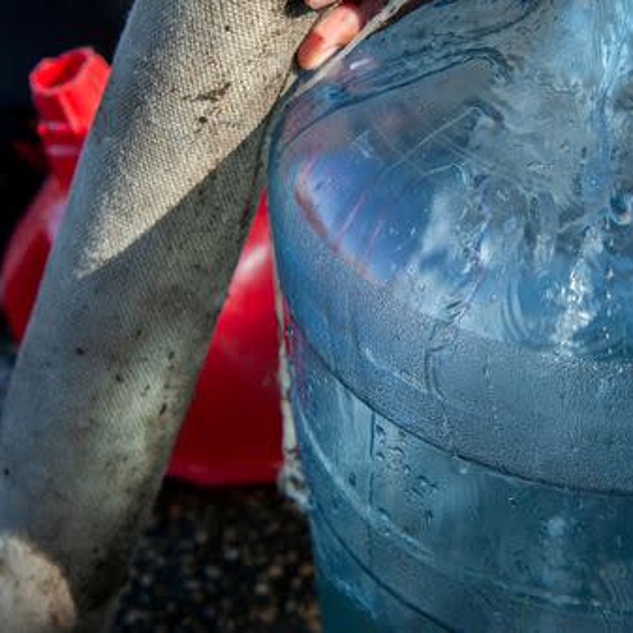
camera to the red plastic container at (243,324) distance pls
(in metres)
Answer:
Around 0.948 m.
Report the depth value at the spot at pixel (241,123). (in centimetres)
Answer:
Around 77.8 cm.
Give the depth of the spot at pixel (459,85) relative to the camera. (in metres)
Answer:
Around 0.803 m.
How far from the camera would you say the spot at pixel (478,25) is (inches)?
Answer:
Around 32.4 in.
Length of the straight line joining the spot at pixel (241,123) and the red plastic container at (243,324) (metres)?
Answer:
Around 0.192 m.
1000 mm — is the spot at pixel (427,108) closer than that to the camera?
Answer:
Yes.
